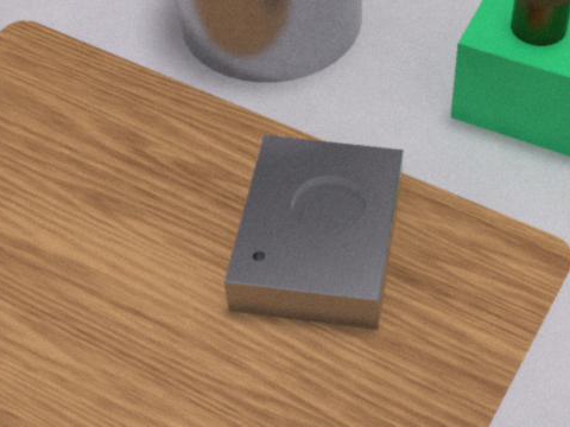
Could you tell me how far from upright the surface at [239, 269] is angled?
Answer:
90 deg
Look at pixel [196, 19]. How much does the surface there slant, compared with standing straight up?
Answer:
0 deg
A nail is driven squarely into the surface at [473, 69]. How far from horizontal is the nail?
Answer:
0 deg
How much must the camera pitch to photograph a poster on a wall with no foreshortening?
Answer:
52 deg
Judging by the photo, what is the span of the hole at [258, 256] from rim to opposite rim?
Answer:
0.2 inches
